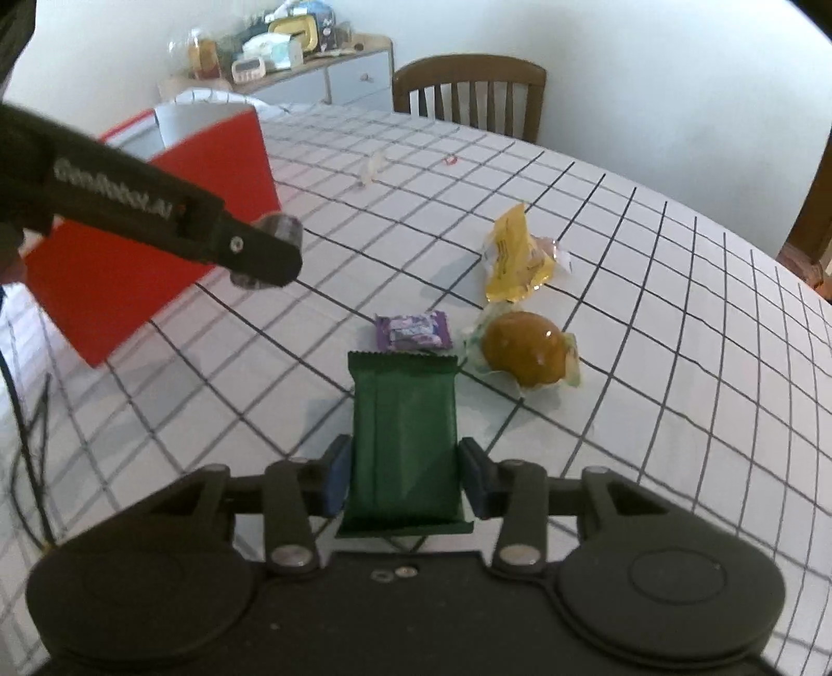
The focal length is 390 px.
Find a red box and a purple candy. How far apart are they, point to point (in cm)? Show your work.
Red box: pixel (156, 271), depth ≈ 23.3 cm
Purple candy: pixel (414, 330), depth ≈ 21.5 cm
Difference in the image plane ≈ 19.2 cm
Depth difference = 23.3 - 21.5 = 1.8 cm
Total distance = √(difference in the image plane² + depth difference²) = √(19.2² + 1.8²) = 19.3 cm
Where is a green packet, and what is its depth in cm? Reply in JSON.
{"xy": [406, 416], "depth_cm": 13.7}
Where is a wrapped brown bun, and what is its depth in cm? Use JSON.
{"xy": [523, 354], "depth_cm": 18.7}
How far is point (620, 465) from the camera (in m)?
0.170
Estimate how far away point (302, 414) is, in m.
0.197
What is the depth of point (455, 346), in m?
0.220
